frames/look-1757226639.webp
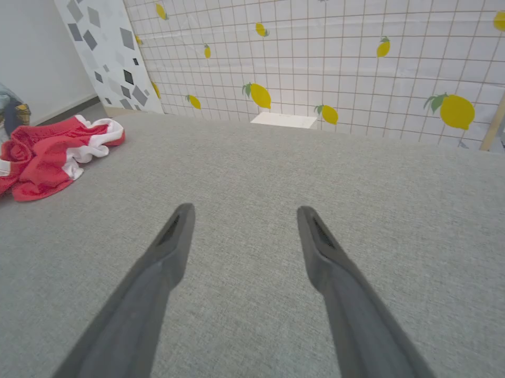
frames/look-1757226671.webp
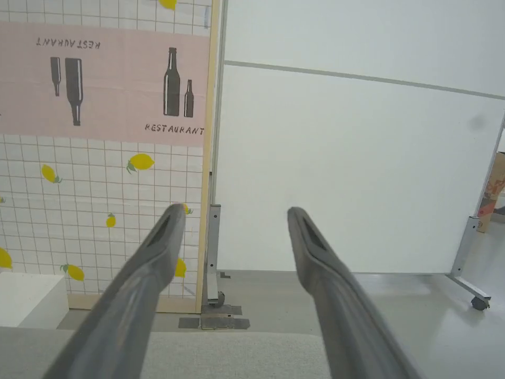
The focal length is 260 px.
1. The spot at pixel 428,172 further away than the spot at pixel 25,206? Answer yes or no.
yes
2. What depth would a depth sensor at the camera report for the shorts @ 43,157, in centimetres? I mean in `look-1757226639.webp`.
31.8 cm
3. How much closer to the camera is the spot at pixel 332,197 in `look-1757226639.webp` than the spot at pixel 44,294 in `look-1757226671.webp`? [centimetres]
46.0 cm
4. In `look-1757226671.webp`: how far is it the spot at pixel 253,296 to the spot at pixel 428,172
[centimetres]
85.5 cm
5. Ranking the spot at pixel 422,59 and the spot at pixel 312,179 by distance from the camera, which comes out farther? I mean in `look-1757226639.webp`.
the spot at pixel 422,59
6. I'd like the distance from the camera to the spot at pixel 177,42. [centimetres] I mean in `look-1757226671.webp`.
69.1 cm
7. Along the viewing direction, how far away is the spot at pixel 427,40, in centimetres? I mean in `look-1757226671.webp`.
95.9 cm
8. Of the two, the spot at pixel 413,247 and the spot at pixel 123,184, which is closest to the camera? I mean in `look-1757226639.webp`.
the spot at pixel 413,247
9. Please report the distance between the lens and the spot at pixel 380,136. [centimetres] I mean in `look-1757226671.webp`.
103.3 cm
